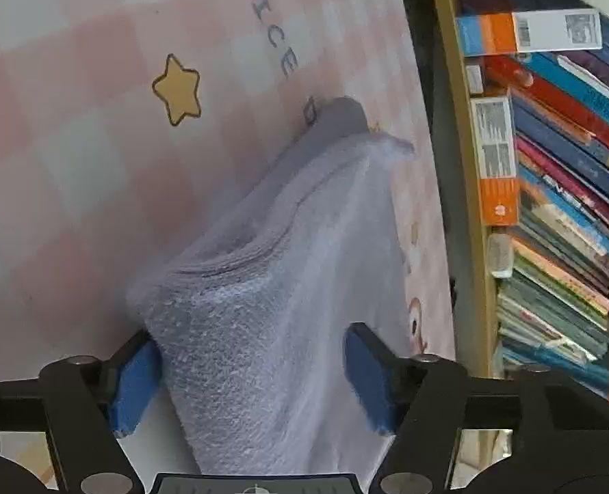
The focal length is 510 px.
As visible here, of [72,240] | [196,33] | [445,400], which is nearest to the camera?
[445,400]

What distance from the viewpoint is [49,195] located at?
125mm

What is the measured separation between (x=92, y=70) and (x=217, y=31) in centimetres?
6.9

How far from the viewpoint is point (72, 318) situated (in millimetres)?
133

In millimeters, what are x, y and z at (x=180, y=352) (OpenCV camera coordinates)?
(-32, 28, 131)

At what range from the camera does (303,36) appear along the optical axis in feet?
0.830

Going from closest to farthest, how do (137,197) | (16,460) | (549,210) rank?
(16,460) < (137,197) < (549,210)

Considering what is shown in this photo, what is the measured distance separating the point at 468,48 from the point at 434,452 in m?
0.466

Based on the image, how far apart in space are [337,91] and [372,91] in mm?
62

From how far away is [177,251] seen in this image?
0.565ft

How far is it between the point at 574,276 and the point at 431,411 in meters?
0.599

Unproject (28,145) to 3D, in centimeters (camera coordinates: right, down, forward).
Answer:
(-7.2, -2.6, 11.8)

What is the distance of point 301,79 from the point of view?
0.251 meters

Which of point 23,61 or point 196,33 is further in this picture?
point 196,33

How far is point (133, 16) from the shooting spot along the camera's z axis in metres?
0.149

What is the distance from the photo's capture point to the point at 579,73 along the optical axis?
1.521ft

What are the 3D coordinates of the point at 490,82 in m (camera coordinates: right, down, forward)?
(0.197, -0.168, 0.490)

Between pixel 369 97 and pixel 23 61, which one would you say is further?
pixel 369 97

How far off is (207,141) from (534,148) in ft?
1.502

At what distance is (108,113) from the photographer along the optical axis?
143 millimetres

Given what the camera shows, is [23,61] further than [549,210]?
No

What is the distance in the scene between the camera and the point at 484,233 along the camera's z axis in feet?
1.777

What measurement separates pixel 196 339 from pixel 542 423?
0.289ft
